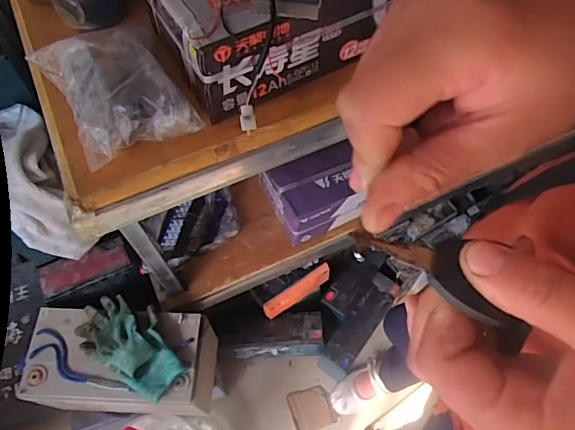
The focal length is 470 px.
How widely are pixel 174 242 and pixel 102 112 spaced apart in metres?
0.46

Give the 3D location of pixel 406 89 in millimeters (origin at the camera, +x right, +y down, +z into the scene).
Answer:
(39, -41, 152)

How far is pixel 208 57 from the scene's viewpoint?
0.53 m

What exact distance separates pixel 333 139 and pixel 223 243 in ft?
1.46

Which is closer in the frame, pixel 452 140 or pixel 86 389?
pixel 452 140

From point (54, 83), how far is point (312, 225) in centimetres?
54.7

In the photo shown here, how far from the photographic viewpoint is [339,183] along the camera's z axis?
0.98 metres

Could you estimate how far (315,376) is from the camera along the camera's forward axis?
1.28 metres

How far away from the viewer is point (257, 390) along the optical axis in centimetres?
125.9

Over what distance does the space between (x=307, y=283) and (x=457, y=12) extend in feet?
3.31

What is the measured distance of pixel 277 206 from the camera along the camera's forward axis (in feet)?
3.36

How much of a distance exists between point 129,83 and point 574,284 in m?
0.53

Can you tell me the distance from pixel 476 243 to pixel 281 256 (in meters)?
0.87

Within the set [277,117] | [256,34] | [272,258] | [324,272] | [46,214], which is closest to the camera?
[256,34]

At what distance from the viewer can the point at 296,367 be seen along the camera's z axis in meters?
1.30

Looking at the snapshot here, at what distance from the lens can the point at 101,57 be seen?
582 millimetres

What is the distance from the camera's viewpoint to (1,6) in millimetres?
806

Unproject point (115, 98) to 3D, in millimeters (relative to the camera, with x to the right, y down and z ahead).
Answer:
(-201, -136, 548)

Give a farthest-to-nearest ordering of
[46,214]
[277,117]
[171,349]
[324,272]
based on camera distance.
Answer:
1. [324,272]
2. [171,349]
3. [46,214]
4. [277,117]

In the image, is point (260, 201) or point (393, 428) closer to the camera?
point (260, 201)

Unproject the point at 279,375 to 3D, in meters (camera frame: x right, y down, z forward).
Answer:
(-0.022, 0.440, 1.284)

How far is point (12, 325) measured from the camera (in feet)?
3.85

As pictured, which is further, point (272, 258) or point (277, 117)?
point (272, 258)
